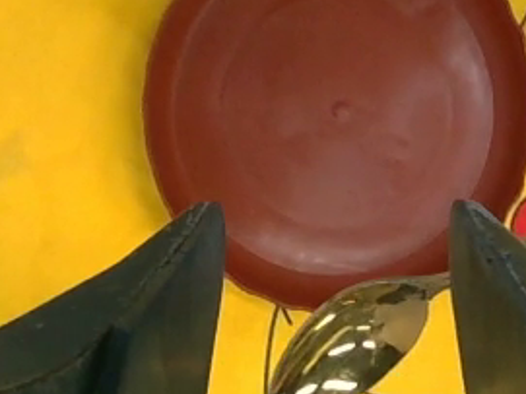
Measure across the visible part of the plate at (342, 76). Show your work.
Real size ~ 17.2 cm
Edges: (150, 153), (525, 45)
Size in the image = sqrt((525 - 150)**2 + (153 - 45)**2) = 390 px
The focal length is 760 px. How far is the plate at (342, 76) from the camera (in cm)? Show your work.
Depth = focal length * real size / size in the image = 760 * 17.2 / 390 = 33.5 cm
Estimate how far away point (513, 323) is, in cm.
9.5
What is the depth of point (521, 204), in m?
0.364
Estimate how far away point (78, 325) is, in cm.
8.7
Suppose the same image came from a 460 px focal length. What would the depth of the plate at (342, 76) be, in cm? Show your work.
Depth = focal length * real size / size in the image = 460 * 17.2 / 390 = 20.3 cm
